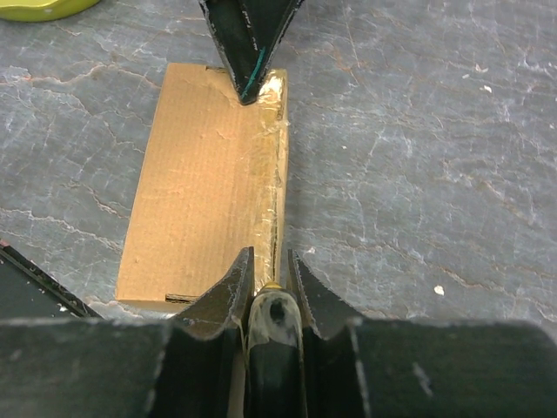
(1) Report the depth difference of the spot at <188, 249> with respect to the spot at <520, 392>. Report lengths in cm. Number only.
Solution: 18.1
(2) What's the distance from my viewpoint to the spot at <164, 66>? Report lengths in cm. Number only.
Solution: 32.6
(3) Now find how far the spot at <263, 211> is from the spot at <158, 229>. Report lengths in cm. Number only.
Solution: 6.7
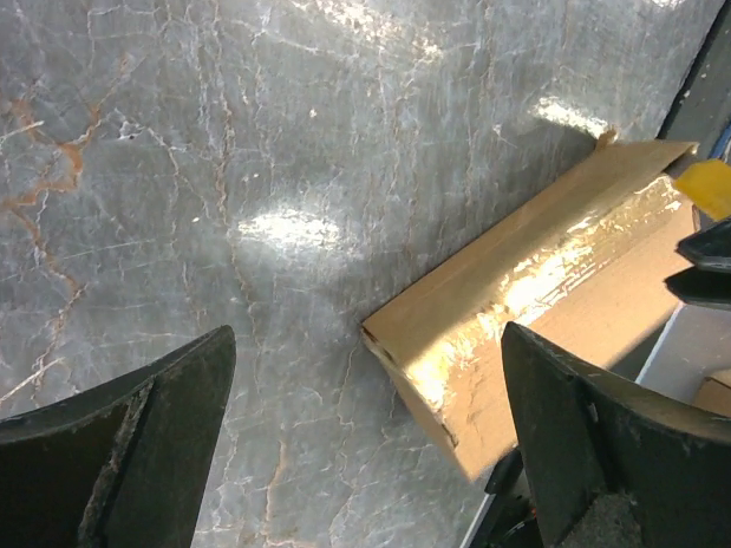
(4) Report the depth difference of the spot at <700, 206> with respect to the spot at <182, 382>. Report lengths in cm. Number only.
Solution: 9.1
(5) What's the distance from my viewpoint to the spot at <145, 263>? Report lengths in cm. Number only.
Solution: 18.1
(6) Now find how far the spot at <700, 206> is from the spot at <555, 180>. Report lengths in cm. Number only.
Solution: 7.7
